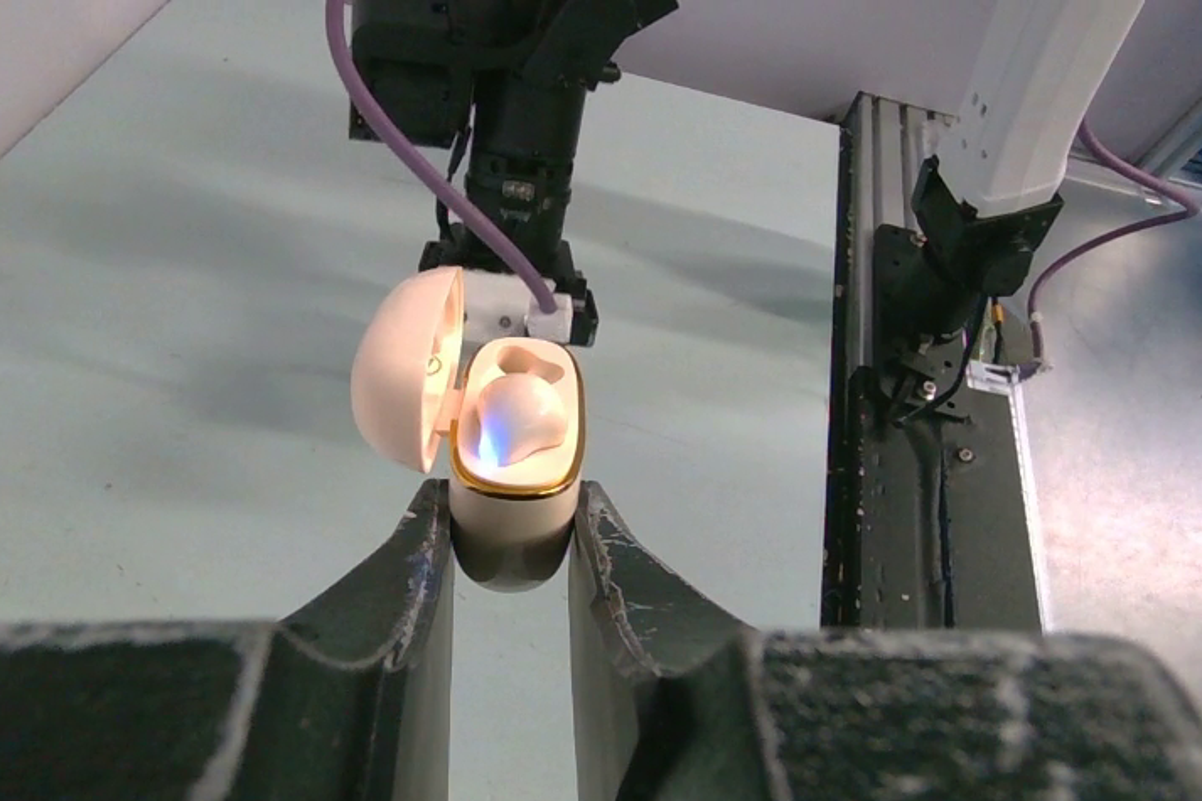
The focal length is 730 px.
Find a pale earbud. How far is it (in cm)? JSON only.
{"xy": [521, 405], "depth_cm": 11.8}
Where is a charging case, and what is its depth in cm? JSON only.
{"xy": [511, 501], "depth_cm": 11.5}
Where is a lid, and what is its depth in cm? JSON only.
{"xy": [407, 354], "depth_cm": 11.6}
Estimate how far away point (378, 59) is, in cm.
33.4
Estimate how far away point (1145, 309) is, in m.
0.637
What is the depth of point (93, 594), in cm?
41.9
